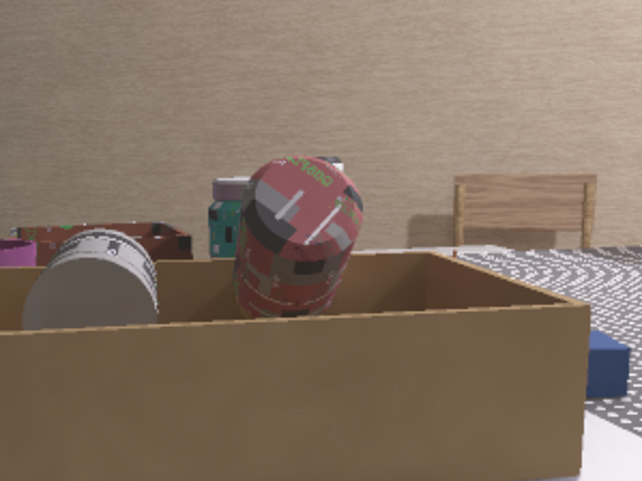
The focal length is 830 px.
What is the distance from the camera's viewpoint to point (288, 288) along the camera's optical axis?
42.9 centimetres

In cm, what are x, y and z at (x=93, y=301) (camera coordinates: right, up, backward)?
(-9.6, -2.6, -34.4)

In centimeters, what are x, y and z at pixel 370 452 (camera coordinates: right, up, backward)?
(2.0, -8.6, -33.2)

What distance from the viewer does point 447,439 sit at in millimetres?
338

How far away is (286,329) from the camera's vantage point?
0.320m

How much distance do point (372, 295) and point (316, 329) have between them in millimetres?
210

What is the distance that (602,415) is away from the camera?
43.8 cm

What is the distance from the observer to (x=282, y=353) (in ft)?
1.052

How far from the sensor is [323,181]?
0.420 metres

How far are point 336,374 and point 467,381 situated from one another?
55 millimetres

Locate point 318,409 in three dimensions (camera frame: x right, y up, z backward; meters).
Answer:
(-0.001, -0.067, -0.326)

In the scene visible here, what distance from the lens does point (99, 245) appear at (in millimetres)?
373

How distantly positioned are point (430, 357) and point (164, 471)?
4.57 inches

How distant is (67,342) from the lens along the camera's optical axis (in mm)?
304

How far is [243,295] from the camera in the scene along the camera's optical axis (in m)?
0.462
